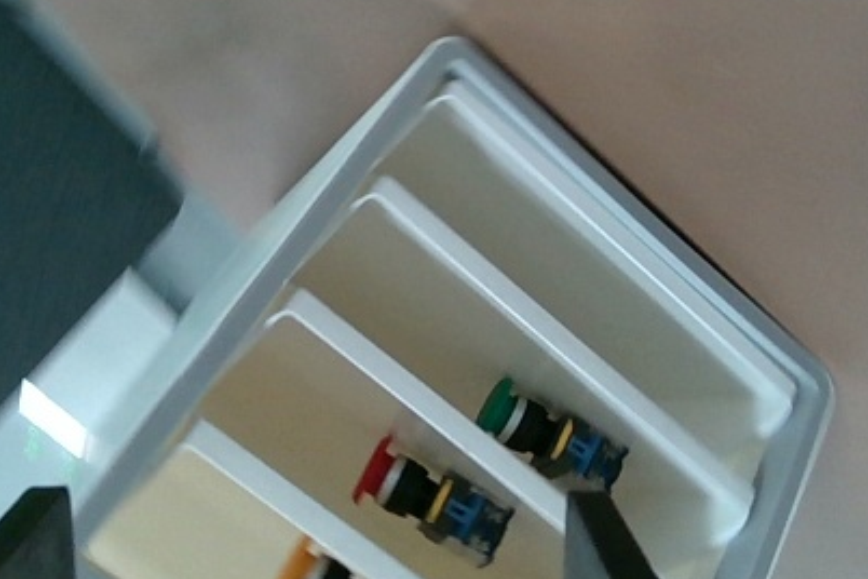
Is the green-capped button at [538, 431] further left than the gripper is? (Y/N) N
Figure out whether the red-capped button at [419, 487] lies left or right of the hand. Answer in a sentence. The red-capped button at [419, 487] is positioned to the gripper's right.
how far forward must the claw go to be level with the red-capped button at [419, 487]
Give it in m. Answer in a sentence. Measured along the approach axis, the fingertips are short of the red-capped button at [419, 487] by 0.259 meters.
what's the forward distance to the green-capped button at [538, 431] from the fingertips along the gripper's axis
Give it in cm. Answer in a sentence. Along the gripper's pointing direction, the green-capped button at [538, 431] lies ahead of the fingertips by 28.9 centimeters.
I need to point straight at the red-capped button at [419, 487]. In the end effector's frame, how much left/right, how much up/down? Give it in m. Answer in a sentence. To line the gripper up with the red-capped button at [419, 487] in its own frame, it should move 0.035 meters right and 0.099 meters down.
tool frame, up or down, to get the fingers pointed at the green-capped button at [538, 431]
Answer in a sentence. In the tool frame, pointing straight at the green-capped button at [538, 431] requires the gripper to move down.
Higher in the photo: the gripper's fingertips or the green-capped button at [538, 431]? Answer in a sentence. The green-capped button at [538, 431] is higher in the photo.
